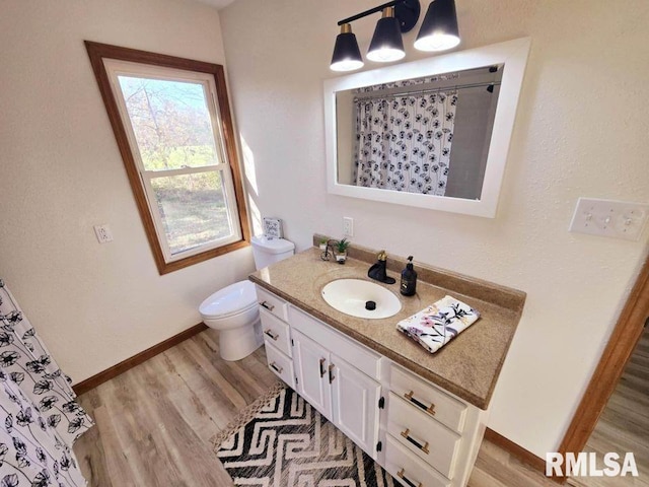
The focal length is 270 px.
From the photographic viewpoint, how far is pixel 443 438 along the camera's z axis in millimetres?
902

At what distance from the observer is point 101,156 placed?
1.57m

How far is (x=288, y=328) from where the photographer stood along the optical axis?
139cm

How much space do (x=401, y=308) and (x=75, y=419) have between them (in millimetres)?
1869

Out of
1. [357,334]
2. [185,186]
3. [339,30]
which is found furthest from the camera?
[185,186]

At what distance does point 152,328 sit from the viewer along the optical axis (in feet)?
6.57

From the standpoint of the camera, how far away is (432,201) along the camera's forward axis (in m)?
1.18

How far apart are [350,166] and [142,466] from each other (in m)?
1.87

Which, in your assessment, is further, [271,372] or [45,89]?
[271,372]

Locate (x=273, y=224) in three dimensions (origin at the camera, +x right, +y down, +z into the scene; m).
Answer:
(-0.39, -0.14, 2.05)

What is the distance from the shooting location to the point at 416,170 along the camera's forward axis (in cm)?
122

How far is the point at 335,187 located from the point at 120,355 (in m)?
1.90

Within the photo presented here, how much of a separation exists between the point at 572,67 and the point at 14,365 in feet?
8.09

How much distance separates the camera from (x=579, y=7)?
30.6 inches

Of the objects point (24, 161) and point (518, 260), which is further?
point (24, 161)

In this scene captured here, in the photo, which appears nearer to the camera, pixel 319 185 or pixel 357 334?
pixel 357 334

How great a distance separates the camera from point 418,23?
3.40 feet

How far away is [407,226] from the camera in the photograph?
1340 millimetres

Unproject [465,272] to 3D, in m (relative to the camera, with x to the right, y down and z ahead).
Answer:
(0.64, 0.13, 1.21)

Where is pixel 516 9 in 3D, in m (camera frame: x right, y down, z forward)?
(0.62, -0.75, 0.86)

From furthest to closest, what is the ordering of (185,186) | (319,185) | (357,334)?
(185,186) > (319,185) > (357,334)

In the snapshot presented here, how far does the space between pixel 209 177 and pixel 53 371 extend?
1478 mm

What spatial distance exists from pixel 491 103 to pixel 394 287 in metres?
0.84
